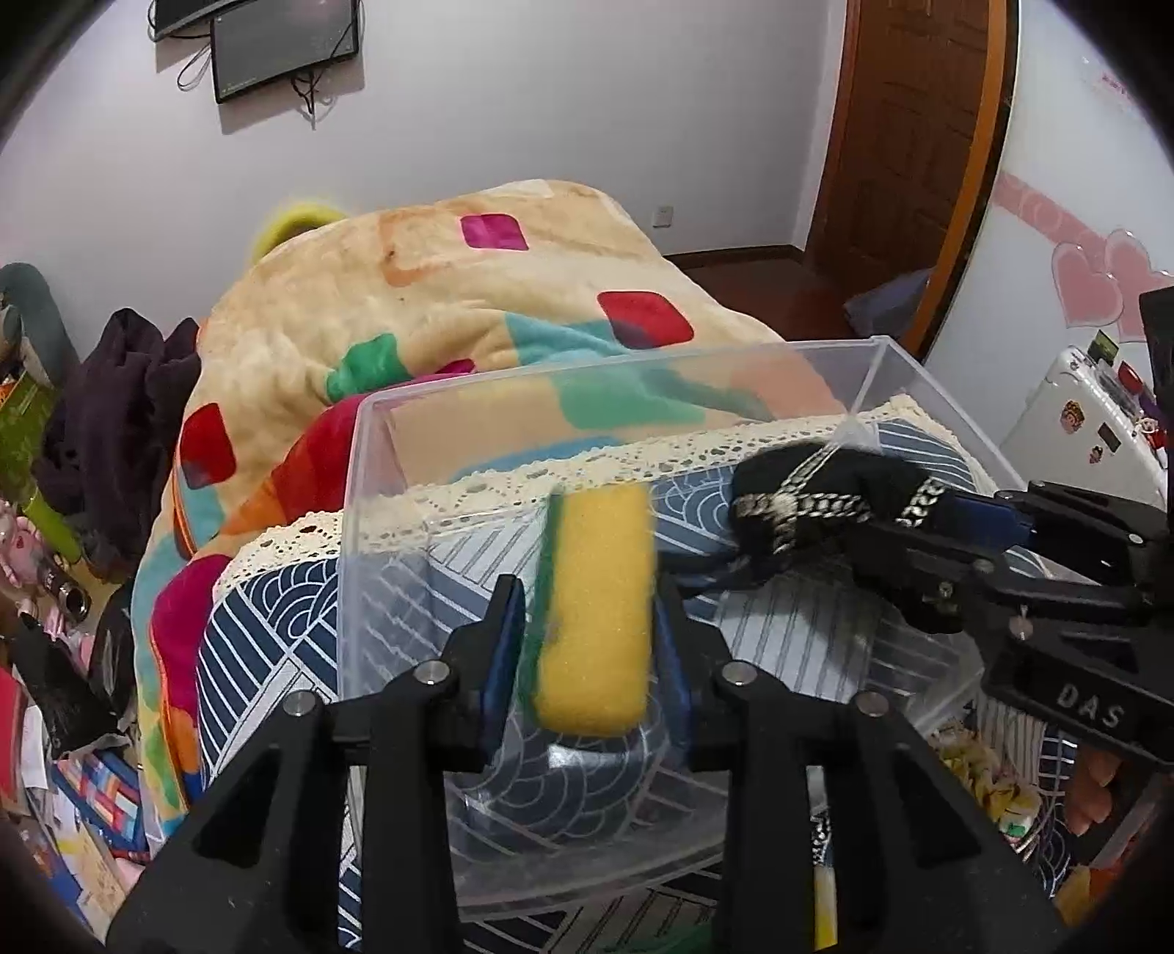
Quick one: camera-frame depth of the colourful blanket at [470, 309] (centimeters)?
~41.0 cm
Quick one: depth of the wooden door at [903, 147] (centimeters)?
~108.3 cm
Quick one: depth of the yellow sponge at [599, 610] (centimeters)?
~9.8 cm
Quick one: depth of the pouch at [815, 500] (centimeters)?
~13.9 cm
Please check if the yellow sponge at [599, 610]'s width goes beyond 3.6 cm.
no
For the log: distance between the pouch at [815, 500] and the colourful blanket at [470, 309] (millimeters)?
~373 mm
